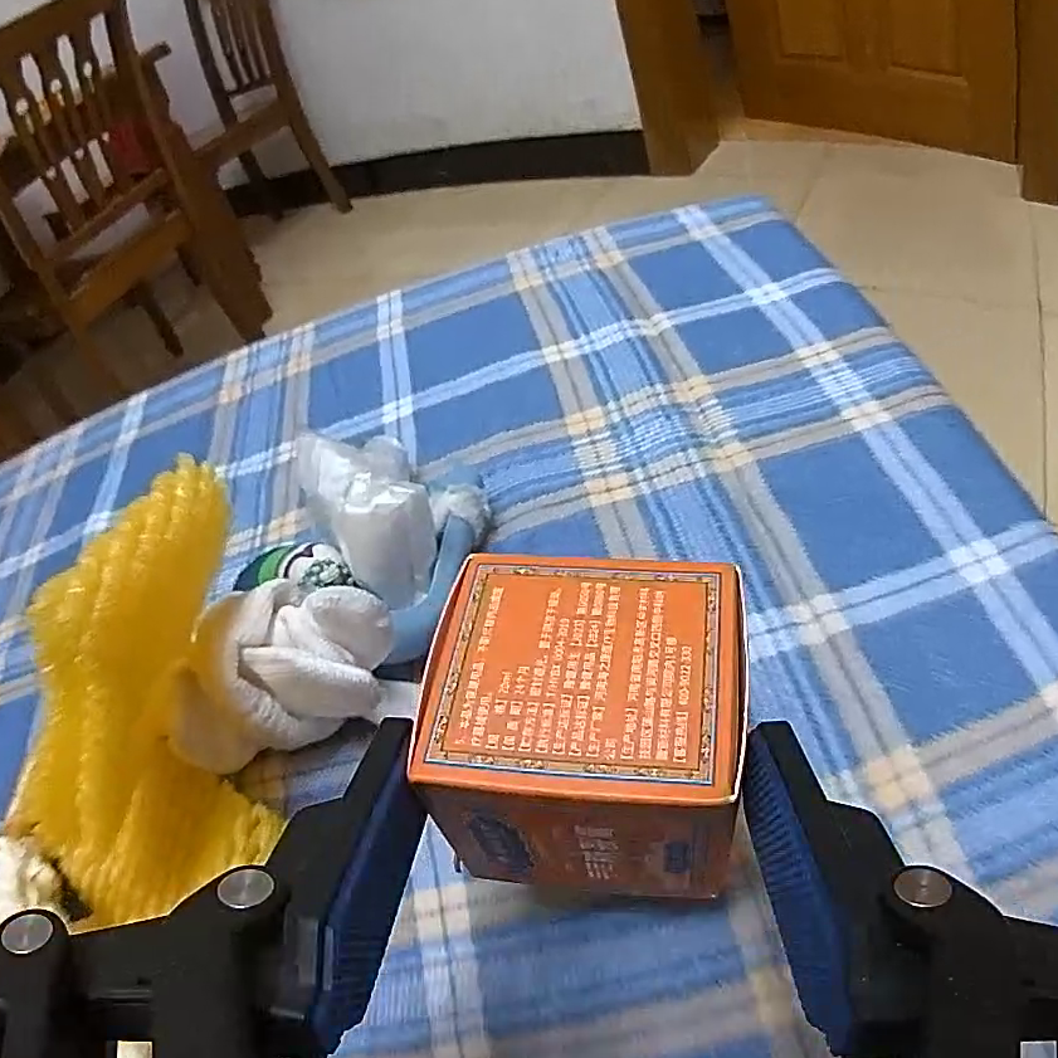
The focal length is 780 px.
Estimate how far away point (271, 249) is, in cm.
208.1
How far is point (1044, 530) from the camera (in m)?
0.187
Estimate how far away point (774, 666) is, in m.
0.182
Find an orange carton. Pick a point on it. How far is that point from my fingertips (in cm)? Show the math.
Where the fingertips would meet: pixel (600, 752), depth ≈ 12.9 cm
Orange carton: pixel (586, 669), depth ≈ 11.4 cm
Forward = object depth - fingertip depth = 11.4 - 12.9 = -1.5 cm
Right of the fingertips ≈ -0.2 cm
Down from the fingertips ≈ -1.7 cm
Distance = √(forward² + right² + down²) = √((-1.5)² + (-0.2)² + (-1.7)²) = 2.3 cm
